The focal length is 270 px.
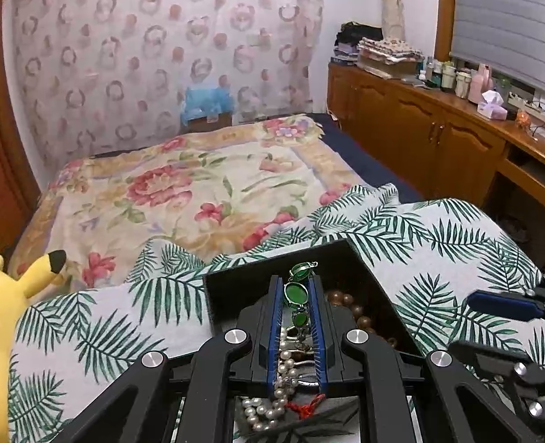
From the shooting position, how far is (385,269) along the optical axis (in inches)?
10.72

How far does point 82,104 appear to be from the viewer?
56.32 inches

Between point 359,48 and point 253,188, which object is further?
point 359,48

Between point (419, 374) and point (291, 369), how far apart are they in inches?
5.25

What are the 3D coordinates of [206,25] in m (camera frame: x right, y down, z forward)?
(-0.481, -1.311, 1.453)

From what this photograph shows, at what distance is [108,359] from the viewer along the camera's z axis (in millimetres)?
200

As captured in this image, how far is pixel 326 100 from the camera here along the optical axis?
81.47 inches

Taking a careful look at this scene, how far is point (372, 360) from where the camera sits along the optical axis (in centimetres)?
6.6

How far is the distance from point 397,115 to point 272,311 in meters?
1.626

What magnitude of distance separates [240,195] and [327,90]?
1.612 m

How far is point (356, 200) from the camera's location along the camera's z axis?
2.162 feet

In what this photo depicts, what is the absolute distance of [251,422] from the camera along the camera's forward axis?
0.153 metres

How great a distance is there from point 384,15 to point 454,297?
207.7 centimetres

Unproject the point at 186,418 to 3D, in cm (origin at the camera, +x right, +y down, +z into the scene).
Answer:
(-2.1, 4.6, 5.0)

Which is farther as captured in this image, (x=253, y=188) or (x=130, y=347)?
(x=253, y=188)

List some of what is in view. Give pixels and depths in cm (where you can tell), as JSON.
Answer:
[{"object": "box", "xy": [358, 266], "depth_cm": 21.7}, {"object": "wooden cabinet", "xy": [450, 137], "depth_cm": 108.3}, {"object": "green-stone bracelet", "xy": [296, 293]}]

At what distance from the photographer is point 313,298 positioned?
0.332 feet
